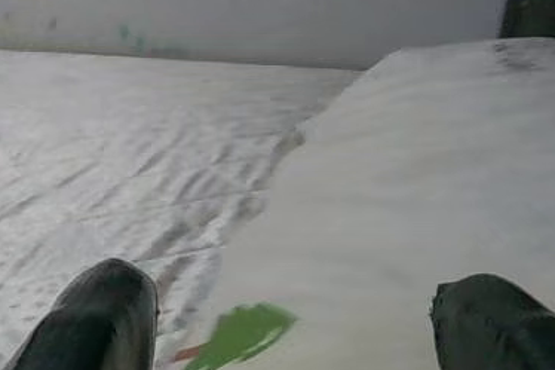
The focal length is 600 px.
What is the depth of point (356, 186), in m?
0.277
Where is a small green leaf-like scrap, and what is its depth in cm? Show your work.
Location: (235, 338)
Endpoints: (187, 360), (286, 311)
Size in the image = √((286 - 187)² + (360 - 311)²) = 110 px
Physical size ≈ 4.4 cm
Depth = focal length · physical size / size in the image = 600 · 4.4 / 110 = 24.0 cm
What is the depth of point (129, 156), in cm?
76.3
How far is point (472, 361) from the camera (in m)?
0.087
